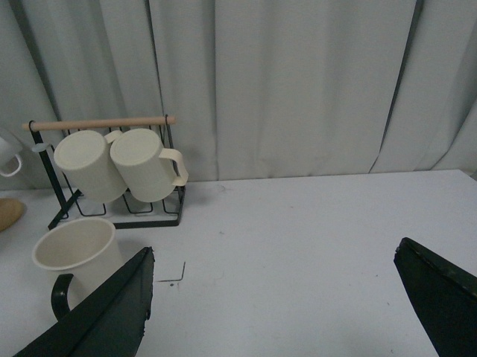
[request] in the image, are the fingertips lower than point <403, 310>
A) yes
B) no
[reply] B
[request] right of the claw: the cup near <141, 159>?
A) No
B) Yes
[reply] A
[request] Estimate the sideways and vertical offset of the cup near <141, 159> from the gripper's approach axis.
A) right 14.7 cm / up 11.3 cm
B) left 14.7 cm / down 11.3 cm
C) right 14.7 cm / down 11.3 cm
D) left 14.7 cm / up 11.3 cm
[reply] B
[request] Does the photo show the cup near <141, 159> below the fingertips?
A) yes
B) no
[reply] B
